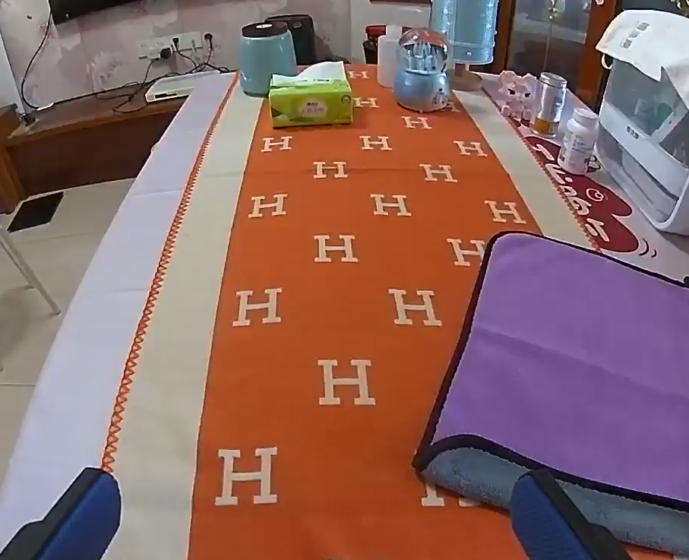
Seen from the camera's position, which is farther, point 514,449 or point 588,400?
point 588,400

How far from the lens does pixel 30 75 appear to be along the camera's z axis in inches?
78.22

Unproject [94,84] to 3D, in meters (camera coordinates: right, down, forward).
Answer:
(-1.312, -1.105, 2.120)

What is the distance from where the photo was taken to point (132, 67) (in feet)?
6.865

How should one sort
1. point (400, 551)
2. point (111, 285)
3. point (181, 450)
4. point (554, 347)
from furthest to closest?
point (111, 285)
point (554, 347)
point (181, 450)
point (400, 551)

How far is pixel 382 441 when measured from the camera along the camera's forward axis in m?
0.345

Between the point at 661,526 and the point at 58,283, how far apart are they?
1.925 metres

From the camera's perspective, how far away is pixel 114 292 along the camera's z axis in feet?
1.525

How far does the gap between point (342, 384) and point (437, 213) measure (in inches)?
10.87

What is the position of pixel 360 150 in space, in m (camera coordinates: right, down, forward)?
(0.026, -0.196, 0.688)

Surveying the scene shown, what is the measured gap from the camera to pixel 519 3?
138.2cm

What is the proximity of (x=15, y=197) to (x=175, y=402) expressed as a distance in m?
2.348

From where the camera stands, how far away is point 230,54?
6.968ft

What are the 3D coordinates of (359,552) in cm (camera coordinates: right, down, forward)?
(1.3, 18.3, 27.9)

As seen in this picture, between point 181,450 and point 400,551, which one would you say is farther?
point 181,450

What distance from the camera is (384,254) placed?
1.673 feet

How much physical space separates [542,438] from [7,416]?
153.4cm

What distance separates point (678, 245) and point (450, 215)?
1.178ft

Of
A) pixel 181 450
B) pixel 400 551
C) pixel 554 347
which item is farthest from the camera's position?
pixel 554 347

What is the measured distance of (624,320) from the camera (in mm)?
439

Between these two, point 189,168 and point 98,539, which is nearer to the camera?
point 98,539

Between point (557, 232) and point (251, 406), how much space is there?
1.407 feet

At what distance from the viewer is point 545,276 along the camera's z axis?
48.1 centimetres
